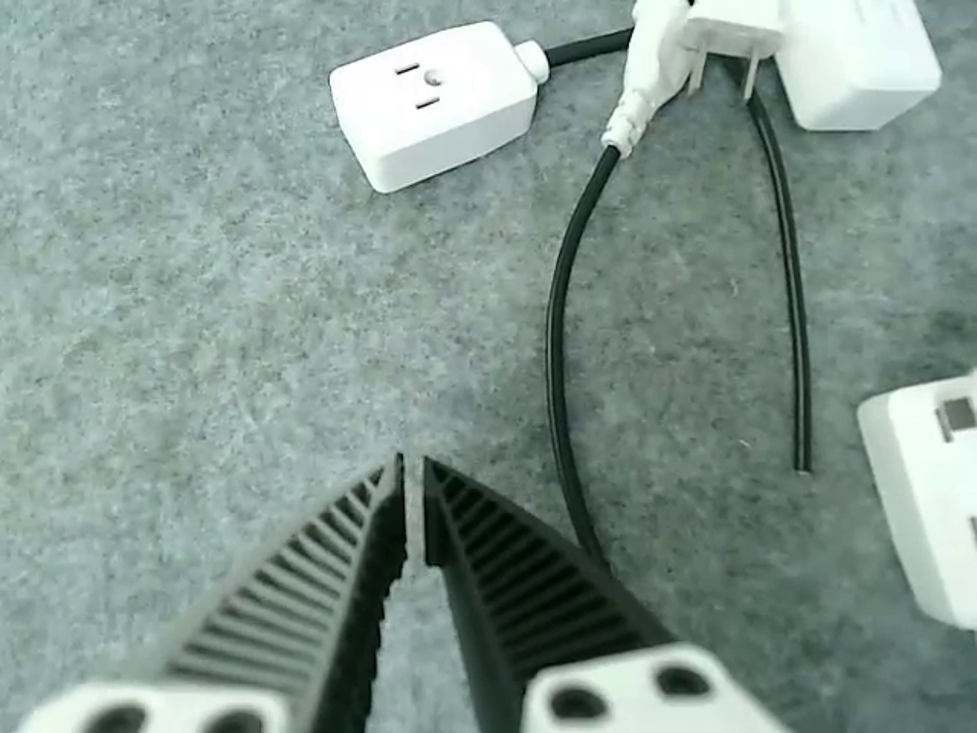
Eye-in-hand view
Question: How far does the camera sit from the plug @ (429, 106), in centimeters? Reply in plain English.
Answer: Looking through the camera, the plug @ (429, 106) is about 17.8 centimeters away.

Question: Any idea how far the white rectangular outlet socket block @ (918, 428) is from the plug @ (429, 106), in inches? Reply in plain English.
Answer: The actual distance between the white rectangular outlet socket block @ (918, 428) and the plug @ (429, 106) is close to 5.4 inches.

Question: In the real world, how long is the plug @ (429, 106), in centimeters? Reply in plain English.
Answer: The estimate for the length of the plug @ (429, 106) is 5.8 centimeters.

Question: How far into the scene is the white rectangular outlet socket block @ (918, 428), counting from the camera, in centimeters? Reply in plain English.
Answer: Along the camera's viewing axis, the white rectangular outlet socket block @ (918, 428) is 14.6 centimeters out.

